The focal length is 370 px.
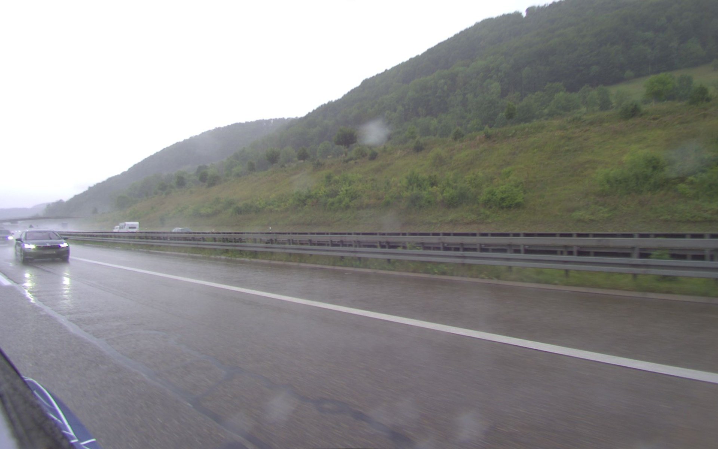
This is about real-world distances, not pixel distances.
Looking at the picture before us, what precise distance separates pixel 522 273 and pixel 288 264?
29.8 feet

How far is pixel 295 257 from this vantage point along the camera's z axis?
15631 mm

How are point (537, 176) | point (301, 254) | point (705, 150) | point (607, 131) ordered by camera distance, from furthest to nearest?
1. point (607, 131)
2. point (537, 176)
3. point (705, 150)
4. point (301, 254)

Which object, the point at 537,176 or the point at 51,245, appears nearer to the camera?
the point at 51,245

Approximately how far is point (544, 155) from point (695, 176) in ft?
52.8

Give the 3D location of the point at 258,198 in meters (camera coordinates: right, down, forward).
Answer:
(-18.62, -4.74, 73.35)

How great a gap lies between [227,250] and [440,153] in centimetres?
3977

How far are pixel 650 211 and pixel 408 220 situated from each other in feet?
64.8

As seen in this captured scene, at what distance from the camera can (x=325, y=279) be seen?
14105 millimetres

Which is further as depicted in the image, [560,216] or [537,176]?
[537,176]

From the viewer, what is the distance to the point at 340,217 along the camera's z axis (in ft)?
155

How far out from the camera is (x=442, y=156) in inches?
2055

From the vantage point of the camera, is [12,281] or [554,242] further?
[12,281]

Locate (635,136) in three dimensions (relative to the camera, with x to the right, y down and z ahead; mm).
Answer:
(29336, -8755, 38816)

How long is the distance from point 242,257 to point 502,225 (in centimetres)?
2307

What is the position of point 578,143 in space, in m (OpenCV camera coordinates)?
(25.78, -8.89, 42.68)

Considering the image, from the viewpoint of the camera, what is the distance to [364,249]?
43.5 feet

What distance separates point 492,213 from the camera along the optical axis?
33.6 meters

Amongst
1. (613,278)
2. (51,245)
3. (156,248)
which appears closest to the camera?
(613,278)

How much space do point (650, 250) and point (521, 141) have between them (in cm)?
4434

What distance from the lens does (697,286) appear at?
7297mm

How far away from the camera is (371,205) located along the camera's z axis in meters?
46.1

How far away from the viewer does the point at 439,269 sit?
426 inches
